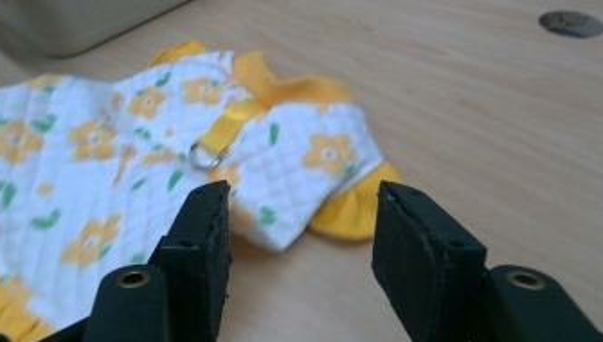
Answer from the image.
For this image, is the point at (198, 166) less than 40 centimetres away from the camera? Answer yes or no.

Yes.

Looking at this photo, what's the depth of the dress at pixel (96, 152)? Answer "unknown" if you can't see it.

20.4 centimetres.

